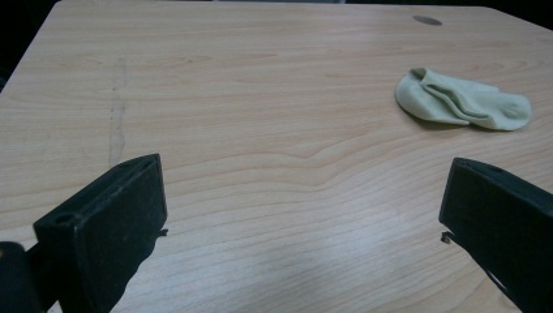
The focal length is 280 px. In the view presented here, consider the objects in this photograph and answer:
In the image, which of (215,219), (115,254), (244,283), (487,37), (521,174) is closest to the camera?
(115,254)

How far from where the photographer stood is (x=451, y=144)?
0.735ft

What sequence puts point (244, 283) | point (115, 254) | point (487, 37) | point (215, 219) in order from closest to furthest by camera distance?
point (115, 254) → point (244, 283) → point (215, 219) → point (487, 37)

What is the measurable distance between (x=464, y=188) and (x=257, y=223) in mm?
99

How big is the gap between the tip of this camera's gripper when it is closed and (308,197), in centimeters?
5.9

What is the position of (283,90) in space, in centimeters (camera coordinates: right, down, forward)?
(0.8, -6.0, 25.7)

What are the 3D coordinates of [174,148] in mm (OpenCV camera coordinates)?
(-67, -5, 187)

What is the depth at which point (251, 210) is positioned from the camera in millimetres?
156

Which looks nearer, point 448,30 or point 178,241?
point 178,241

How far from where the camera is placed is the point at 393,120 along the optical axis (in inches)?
9.44

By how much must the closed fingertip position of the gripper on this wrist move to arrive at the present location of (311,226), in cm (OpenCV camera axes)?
(0.9, 3.1, 4.1)

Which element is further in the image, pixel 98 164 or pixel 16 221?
pixel 98 164

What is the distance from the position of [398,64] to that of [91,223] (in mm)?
352

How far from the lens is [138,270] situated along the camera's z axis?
0.413ft

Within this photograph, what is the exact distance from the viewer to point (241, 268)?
5.19 inches

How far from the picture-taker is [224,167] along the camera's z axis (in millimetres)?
179

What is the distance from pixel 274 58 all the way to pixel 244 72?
0.164 feet

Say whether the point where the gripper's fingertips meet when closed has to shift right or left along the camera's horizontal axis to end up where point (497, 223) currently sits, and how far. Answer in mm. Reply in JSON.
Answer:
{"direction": "right", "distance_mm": 45}

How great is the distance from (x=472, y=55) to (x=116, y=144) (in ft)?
1.459

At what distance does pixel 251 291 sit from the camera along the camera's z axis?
0.408 feet

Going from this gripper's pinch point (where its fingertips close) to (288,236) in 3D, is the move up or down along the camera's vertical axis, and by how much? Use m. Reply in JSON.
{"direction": "down", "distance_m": 0.035}

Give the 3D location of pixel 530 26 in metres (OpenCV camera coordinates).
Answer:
(0.482, -0.245, 0.531)

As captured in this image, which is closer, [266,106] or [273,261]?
[273,261]

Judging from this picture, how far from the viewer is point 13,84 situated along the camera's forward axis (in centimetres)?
22.0

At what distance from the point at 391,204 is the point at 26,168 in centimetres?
21.5

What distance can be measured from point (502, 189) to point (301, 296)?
9.0 centimetres

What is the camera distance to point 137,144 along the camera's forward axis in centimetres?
18.6
